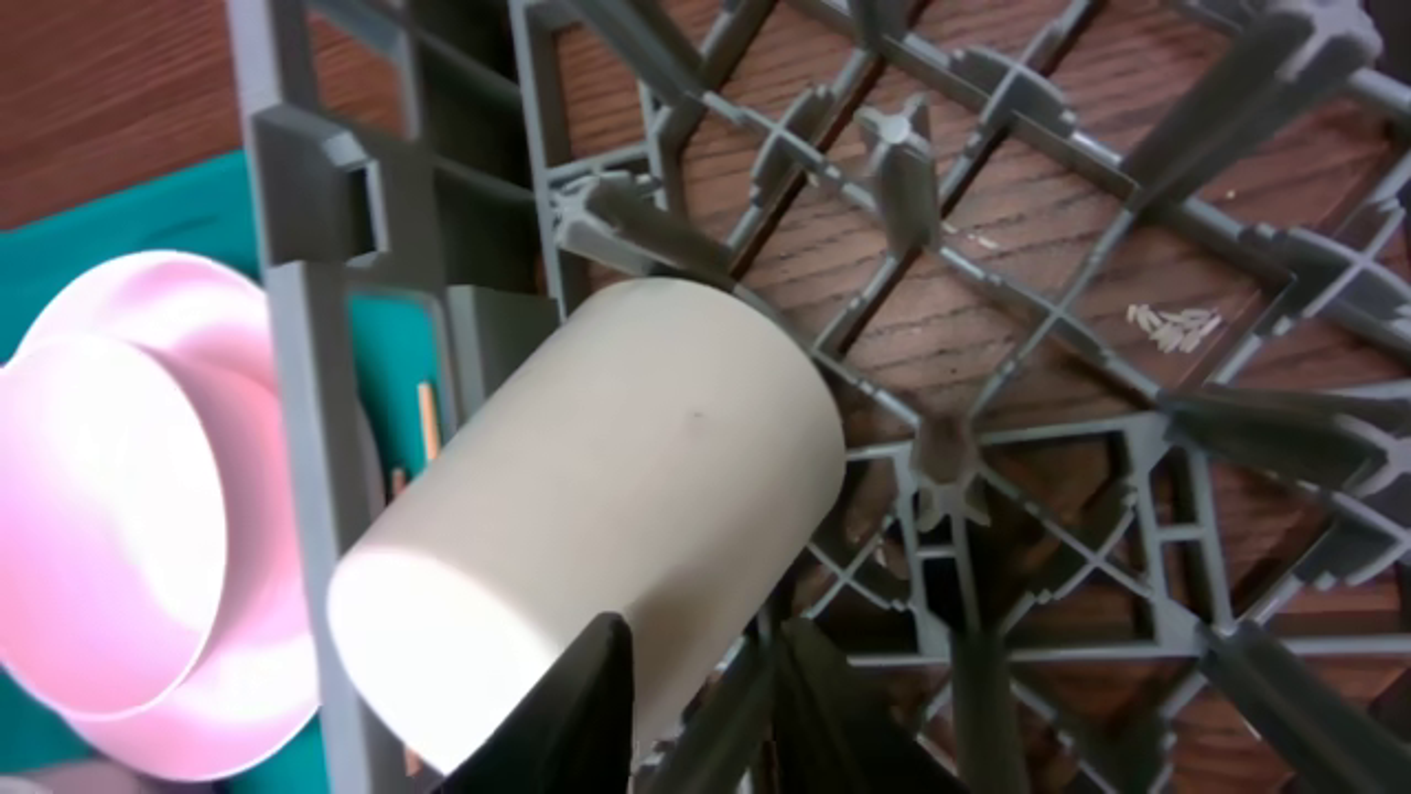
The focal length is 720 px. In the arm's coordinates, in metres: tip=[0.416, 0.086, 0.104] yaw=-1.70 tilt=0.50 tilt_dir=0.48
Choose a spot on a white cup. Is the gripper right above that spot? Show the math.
White cup: pixel (625, 495)
Going straight down, the gripper lands at: (755, 586)
Error right in the picture ≈ -0.017 m
Error up in the picture ≈ 0.019 m
Picture right, in the arm's axes = (cos(yaw), sin(yaw)) = (cos(-1.70), sin(-1.70)) = (-0.129, -0.992)
Picture up, in the arm's axes = (-sin(yaw), cos(yaw)) = (0.992, -0.129)
Move = error right × picture right + error up × picture up = -0.017 × (-0.129, -0.992) + 0.019 × (0.992, -0.129) = (0.021, 0.014) m
New position = tip + move = (0.416, 0.086) + (0.021, 0.014) = (0.437, 0.100) m
Length of the move = √(0.021² + 0.014²) = 0.025 m
Lined up (within 0.02 m)? 0.025 ≥ 0.02, so no
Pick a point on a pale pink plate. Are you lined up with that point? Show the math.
Pale pink plate: pixel (111, 473)
Going straight down, the gripper lands at: (755, 586)
Error right in the picture ≈ -0.259 m
Error up in the picture ≈ 0.001 m
Picture right, in the arm's axes = (cos(yaw), sin(yaw)) = (cos(-1.70), sin(-1.70)) = (-0.129, -0.992)
Picture up, in the arm's axes = (-sin(yaw), cos(yaw)) = (0.992, -0.129)
Move = error right × picture right + error up × picture up = -0.259 × (-0.129, -0.992) + 0.001 × (0.992, -0.129) = (0.034, 0.257) m
New position = tip + move = (0.416, 0.086) + (0.034, 0.257) = (0.450, 0.343) m
Length of the move = √(0.034² + 0.257²) = 0.259 m
Lined up (within 0.02 m)? 0.259 ≥ 0.02, so no
